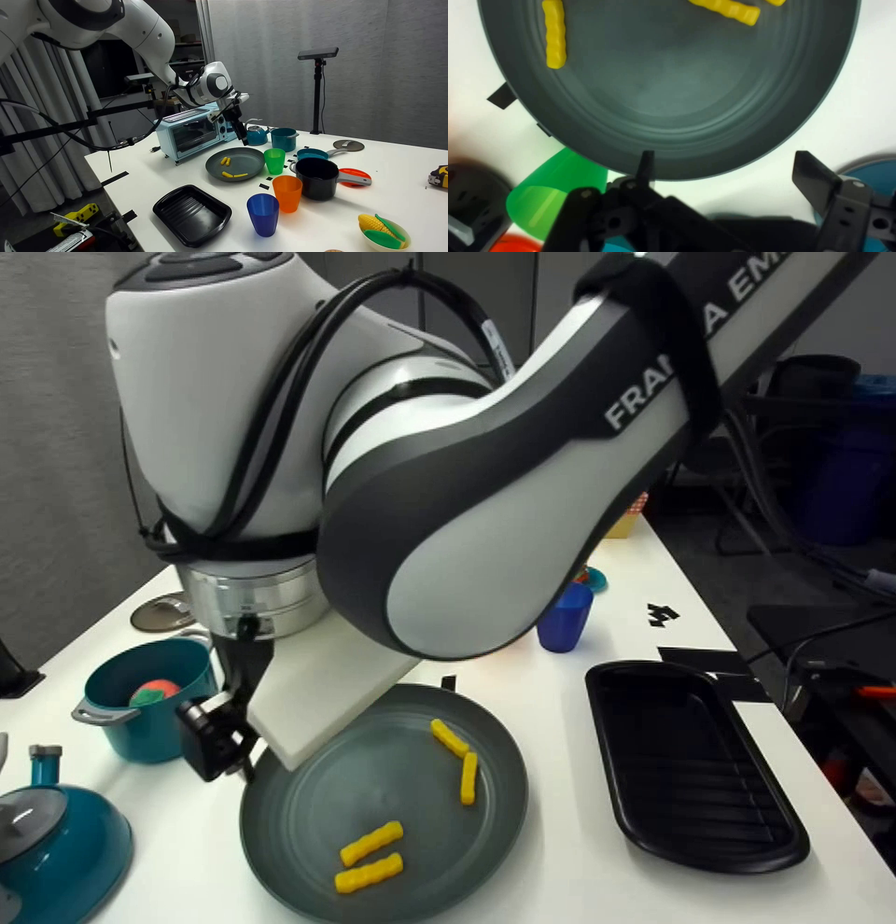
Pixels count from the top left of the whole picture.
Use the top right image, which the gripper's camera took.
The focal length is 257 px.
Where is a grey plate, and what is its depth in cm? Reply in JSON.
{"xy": [665, 87], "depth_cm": 23.0}
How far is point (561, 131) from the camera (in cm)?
23.4
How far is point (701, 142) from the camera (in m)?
0.246
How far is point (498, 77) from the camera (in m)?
0.246
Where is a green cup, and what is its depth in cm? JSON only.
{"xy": [584, 168], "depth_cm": 24.1}
